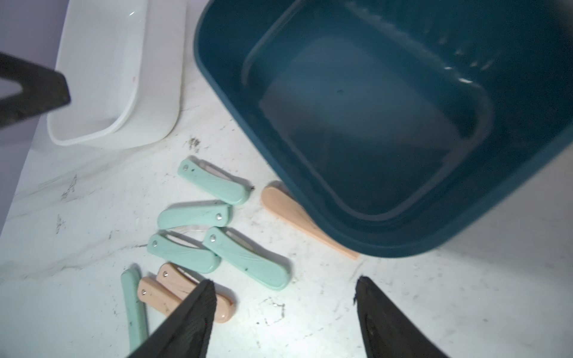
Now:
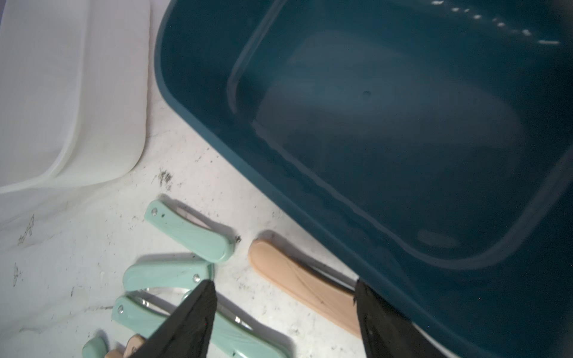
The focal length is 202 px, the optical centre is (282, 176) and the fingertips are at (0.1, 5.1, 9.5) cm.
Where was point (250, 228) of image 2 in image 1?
[262, 179]
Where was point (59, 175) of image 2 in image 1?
[115, 133]
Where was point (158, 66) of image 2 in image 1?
[196, 47]
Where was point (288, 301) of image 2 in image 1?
[289, 233]
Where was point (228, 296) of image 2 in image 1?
[242, 231]
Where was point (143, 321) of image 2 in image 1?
[174, 251]
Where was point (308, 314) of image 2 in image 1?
[304, 241]
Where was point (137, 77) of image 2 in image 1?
[175, 62]
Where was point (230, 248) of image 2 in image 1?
[246, 194]
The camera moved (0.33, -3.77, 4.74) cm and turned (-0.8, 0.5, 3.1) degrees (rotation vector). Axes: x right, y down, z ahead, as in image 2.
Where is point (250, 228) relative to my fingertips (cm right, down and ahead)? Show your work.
Same point in image 1: (262, 179)
Lens distortion: small, but non-square pixels can throw off triangulation
Depth by eye ~ 16.4 cm
Right of the camera ~ -2.6 cm
Down from the camera ~ 4.0 cm
Offset = (right, down, depth) - fingertips = (-2.6, 4.0, 16.4) - (0.1, 5.1, 9.5) = (-2.7, -1.1, 6.9) cm
Would the fingertips close on that exact spot? no
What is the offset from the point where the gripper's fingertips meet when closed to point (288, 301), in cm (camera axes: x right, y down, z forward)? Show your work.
Same point in image 1: (289, 233)
Lens distortion: small
With the camera's turn undone = (289, 233) rotated by (0.8, -0.5, -3.1) degrees = (290, 230)
Parallax in y = 230 - 301 = -71 px
Pixels from centre = 230 - 176 = 54 px
Depth = (focal length * move down - pixels from centre * move ahead) / parallax = (202 * (-3.77) - 54 * 4.74) / (-71) = (-761.54 - 255.96) / (-71) = -1017.5 / (-71) = 14.3 cm
Right of the camera ~ 0.4 cm
Down from the camera ~ 8.3 cm
Offset = (right, down, depth) - fingertips = (0.4, 8.3, 14.3) - (0.1, 5.1, 9.5) = (0.3, 3.2, 4.8) cm
Would the fingertips close on that exact spot? no
